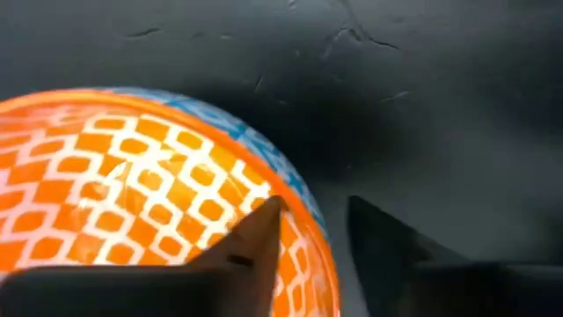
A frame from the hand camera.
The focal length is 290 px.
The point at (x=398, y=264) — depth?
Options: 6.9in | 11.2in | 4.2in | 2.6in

2.6in

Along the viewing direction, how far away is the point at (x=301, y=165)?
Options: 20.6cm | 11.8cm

11.8cm

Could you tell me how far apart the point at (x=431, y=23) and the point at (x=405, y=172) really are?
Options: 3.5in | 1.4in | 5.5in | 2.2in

2.2in

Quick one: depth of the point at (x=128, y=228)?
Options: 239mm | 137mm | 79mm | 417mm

137mm

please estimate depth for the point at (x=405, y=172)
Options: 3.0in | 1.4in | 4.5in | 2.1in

4.5in

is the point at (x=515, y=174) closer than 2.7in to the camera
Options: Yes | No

No

